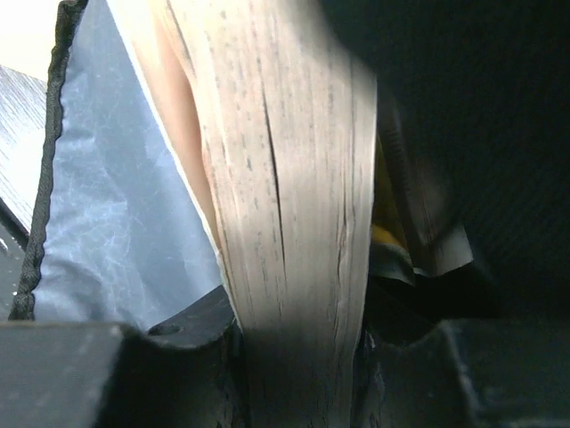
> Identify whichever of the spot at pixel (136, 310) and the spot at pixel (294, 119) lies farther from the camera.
The spot at pixel (136, 310)
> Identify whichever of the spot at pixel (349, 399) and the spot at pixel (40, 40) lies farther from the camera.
The spot at pixel (40, 40)
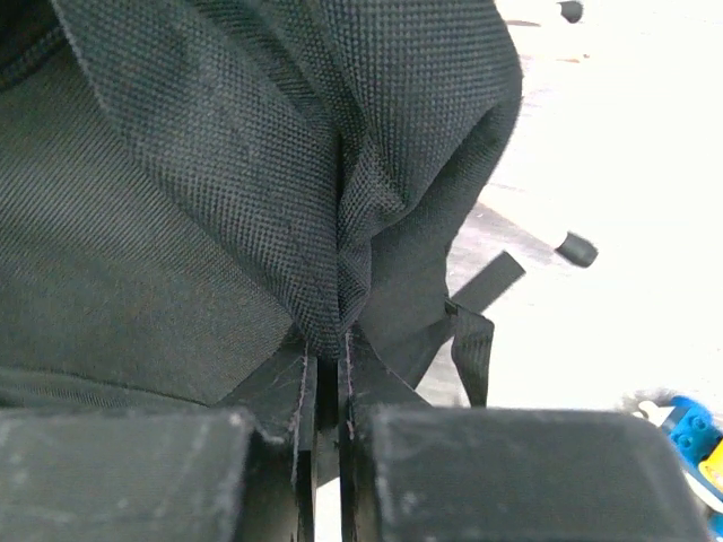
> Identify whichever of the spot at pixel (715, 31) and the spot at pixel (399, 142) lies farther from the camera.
The spot at pixel (715, 31)
